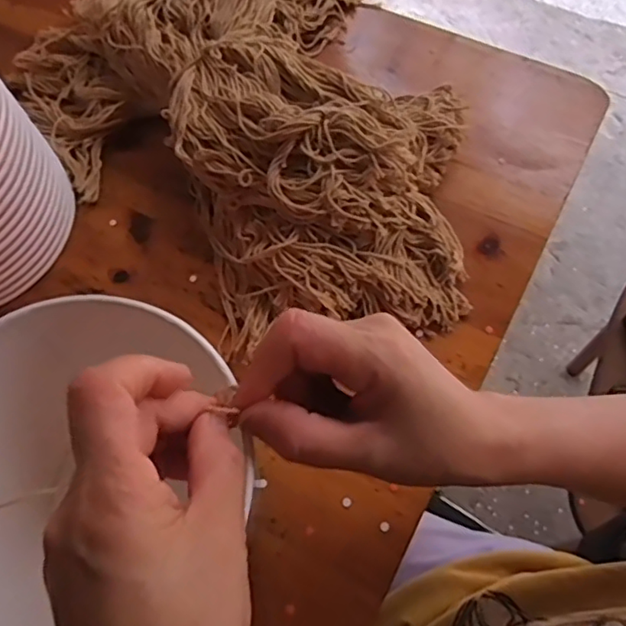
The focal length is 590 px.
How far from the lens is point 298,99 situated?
1.398 ft

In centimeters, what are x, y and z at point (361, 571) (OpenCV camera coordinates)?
(2.9, 15.2, 36.1)

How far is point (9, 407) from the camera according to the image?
11.26 inches

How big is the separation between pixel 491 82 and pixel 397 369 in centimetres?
35.1

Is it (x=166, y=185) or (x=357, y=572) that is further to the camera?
(x=166, y=185)

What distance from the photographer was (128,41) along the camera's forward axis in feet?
1.497

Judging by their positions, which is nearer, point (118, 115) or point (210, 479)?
point (210, 479)

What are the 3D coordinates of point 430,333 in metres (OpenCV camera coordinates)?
(0.082, 0.013, 0.406)

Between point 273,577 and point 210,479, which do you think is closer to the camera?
point 210,479

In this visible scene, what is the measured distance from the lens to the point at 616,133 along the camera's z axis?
125.0cm

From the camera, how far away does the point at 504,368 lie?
3.570 feet

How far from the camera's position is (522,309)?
3.681 feet

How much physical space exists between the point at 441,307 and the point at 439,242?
45mm

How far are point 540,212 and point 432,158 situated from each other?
91mm

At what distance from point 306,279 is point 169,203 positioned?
0.144 m

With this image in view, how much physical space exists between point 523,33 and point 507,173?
1.145m

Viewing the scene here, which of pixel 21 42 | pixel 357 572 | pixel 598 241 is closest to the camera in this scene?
pixel 357 572

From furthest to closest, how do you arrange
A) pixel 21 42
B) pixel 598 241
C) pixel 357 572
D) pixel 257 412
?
1. pixel 598 241
2. pixel 21 42
3. pixel 357 572
4. pixel 257 412

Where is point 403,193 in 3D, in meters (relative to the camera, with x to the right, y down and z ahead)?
(0.063, -0.083, 0.401)

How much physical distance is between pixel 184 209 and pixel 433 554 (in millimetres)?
360

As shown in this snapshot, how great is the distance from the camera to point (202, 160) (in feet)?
1.346

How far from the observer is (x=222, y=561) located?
204 mm

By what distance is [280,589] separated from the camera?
14.19 inches
